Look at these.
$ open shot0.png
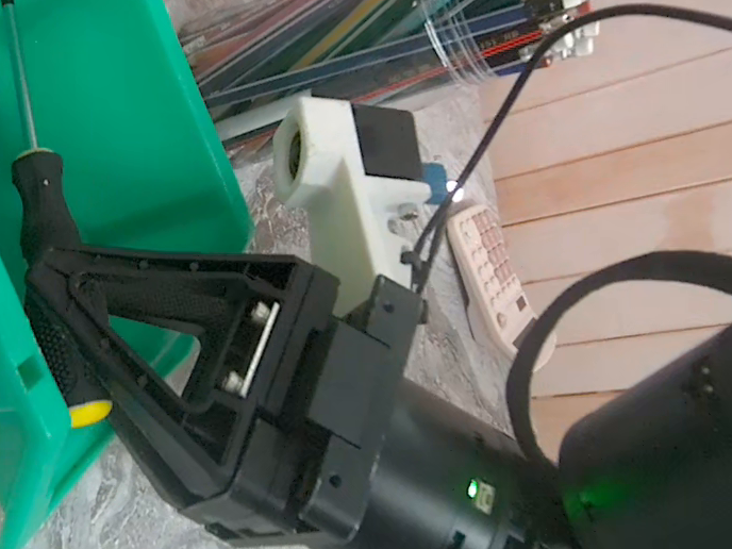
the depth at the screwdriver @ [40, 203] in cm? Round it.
20 cm.

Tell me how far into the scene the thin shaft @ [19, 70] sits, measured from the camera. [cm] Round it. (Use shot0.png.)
23 cm.

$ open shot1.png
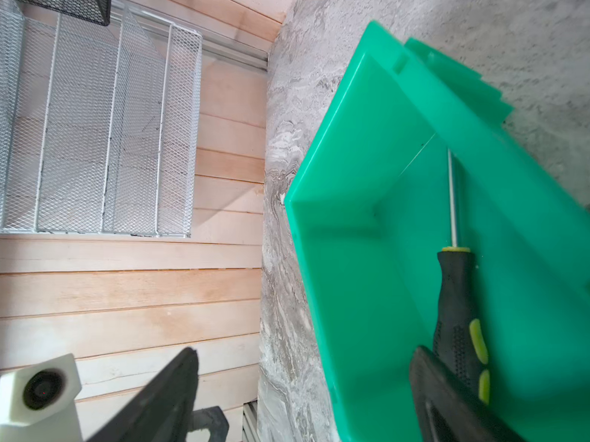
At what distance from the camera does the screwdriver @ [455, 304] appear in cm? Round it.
13 cm.

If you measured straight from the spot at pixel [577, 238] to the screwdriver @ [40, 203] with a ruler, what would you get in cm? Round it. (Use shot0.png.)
75 cm.

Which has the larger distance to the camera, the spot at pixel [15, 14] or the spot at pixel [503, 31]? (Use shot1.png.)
The spot at pixel [15, 14].

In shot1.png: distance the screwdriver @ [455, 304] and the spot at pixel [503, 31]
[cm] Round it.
14 cm.

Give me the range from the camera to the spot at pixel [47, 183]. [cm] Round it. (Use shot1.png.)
38 cm.

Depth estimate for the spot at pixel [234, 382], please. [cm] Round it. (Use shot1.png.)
57 cm.

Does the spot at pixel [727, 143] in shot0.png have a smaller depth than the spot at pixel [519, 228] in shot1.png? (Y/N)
N.

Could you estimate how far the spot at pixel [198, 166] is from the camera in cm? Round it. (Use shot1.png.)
51 cm.

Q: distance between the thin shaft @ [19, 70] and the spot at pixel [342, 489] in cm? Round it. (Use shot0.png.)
17 cm.

